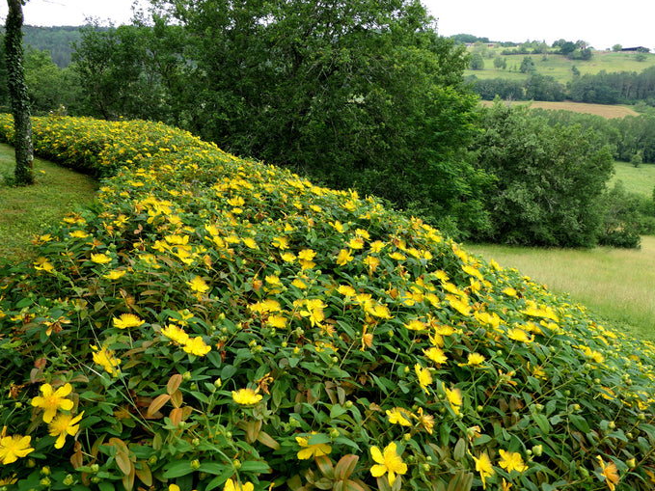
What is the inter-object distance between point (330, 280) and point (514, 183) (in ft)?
67.9

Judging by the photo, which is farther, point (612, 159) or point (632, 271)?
point (612, 159)

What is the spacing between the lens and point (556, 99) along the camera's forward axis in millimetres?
69146

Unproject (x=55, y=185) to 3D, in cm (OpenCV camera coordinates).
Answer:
(-448, -99, 614)

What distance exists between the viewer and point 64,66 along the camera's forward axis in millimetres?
60607

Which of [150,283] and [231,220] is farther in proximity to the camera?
[231,220]

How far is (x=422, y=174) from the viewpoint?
45.4ft

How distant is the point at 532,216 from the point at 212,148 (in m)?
18.0

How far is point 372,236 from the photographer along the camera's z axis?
8.14 ft

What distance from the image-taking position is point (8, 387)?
1.26m

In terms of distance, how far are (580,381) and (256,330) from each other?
1295 mm

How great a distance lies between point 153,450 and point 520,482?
1.08m

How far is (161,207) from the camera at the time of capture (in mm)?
2279

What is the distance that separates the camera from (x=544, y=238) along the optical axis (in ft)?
64.2

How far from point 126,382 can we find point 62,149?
8.44m

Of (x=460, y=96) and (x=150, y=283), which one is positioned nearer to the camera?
(x=150, y=283)

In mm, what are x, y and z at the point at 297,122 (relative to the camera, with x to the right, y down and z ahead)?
(-964, -4021, 11902)

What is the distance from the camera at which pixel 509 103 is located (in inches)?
869

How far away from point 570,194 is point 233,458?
79.4ft

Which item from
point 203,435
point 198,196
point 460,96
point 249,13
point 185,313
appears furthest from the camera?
point 460,96

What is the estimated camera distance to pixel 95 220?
2263 mm

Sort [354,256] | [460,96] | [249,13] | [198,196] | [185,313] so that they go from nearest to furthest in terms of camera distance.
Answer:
1. [185,313]
2. [354,256]
3. [198,196]
4. [249,13]
5. [460,96]

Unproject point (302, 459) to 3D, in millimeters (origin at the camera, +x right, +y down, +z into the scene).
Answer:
(-72, 625, 1085)
